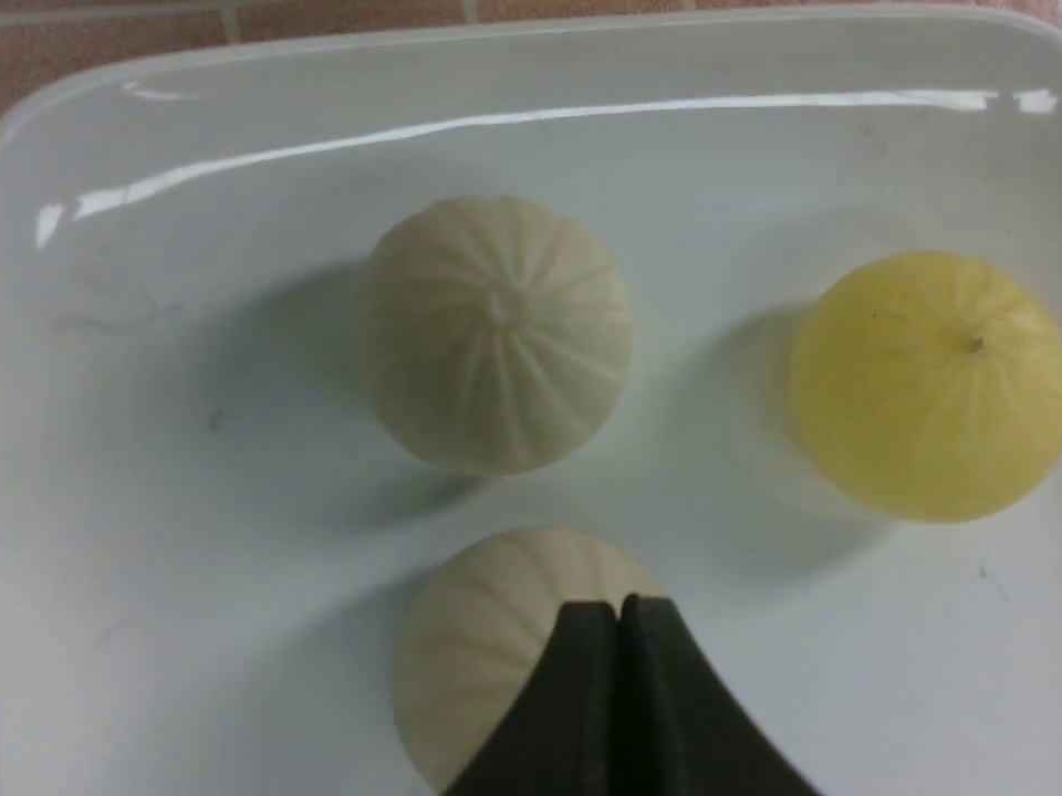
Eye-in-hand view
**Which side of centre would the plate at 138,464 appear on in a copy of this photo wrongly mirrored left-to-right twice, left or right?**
Left

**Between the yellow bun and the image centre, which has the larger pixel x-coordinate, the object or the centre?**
The object

